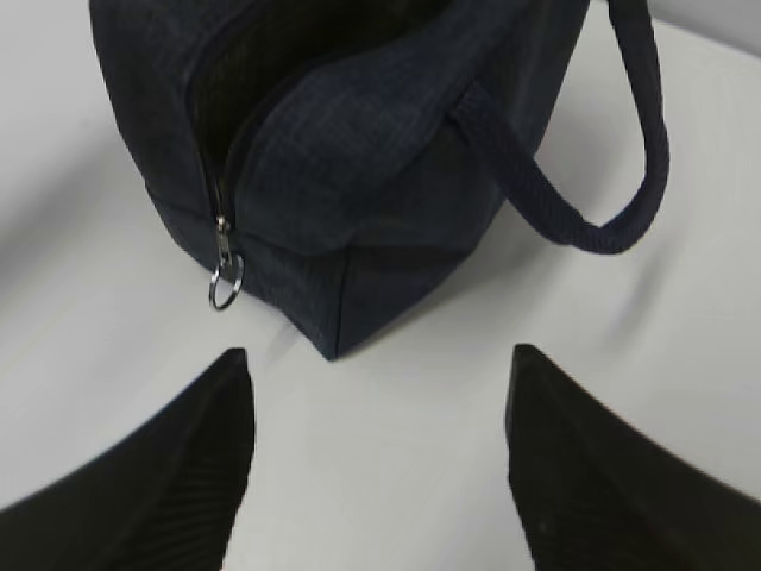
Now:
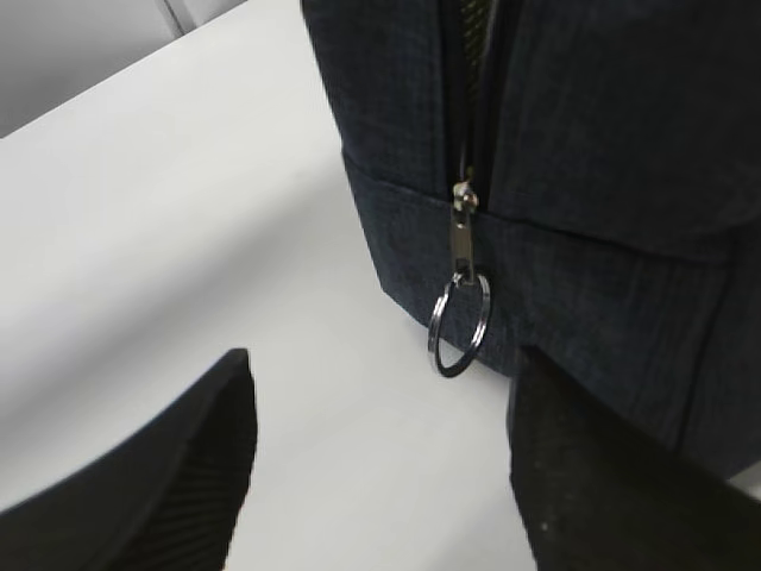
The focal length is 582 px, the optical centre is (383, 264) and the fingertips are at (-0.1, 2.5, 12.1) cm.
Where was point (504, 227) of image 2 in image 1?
[245, 237]
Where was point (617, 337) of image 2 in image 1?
[303, 286]
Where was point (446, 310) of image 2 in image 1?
[218, 278]
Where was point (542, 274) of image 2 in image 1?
[267, 258]
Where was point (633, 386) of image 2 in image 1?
[313, 305]
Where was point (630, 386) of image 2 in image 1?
[313, 306]
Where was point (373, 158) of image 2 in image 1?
[166, 194]
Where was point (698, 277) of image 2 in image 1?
[338, 261]
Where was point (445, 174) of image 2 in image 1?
[210, 209]
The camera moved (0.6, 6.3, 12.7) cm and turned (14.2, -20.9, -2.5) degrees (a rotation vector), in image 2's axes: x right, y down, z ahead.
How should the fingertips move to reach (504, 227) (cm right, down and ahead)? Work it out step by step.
Match in image 1: (245, 237)
Lens distortion: small
Corrected for the turn = (245, 237) rotated by (-14.2, 20.9, 2.5) degrees = (459, 382)
Parallax in y = 382 - 227 = 155 px
Pixels from centre = 382 - 264 = 118 px
Depth = (focal length * move down - pixels from centre * move ahead) / parallax = (582 * 6.3 - 118 * 12.7) / 155 = (3666.6 - 1498.6) / 155 = 2168 / 155 = 14.0 cm
Right of the camera = (x - centre x) * depth / focal length = (504 - 383) * 14.0 / 582 = 2.9 cm
Down from the camera = (y - centre y) * depth / focal length = (227 - 264) * 14.0 / 582 = -0.9 cm
From the fingertips = (right, down, depth) - fingertips = (2.9, -0.9, 14.0) - (-0.1, 2.5, 12.1) = (3.0, -3.4, 1.9) cm
Between the fingers? no
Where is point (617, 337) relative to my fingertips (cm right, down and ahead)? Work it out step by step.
Match in image 1: (303, 286)
Lens distortion: small
Corrected for the turn = (303, 286) rotated by (-14.2, 20.9, 2.5) degrees = (516, 439)
Parallax in y = 439 - 337 = 102 px
Pixels from centre = 439 - 264 = 175 px
Depth = (focal length * move down - pixels from centre * move ahead) / parallax = (582 * 6.3 - 175 * 12.7) / 102 = (3666.6 - 2222.5) / 102 = 1444.1 / 102 = 14.2 cm
Right of the camera = (x - centre x) * depth / focal length = (617 - 383) * 14.2 / 582 = 5.7 cm
Down from the camera = (y - centre y) * depth / focal length = (337 - 264) * 14.2 / 582 = 1.8 cm
From the fingertips = (right, down, depth) - fingertips = (5.7, 1.8, 14.2) - (-0.1, 2.5, 12.1) = (5.8, -0.7, 2.1) cm
Between the fingers? no
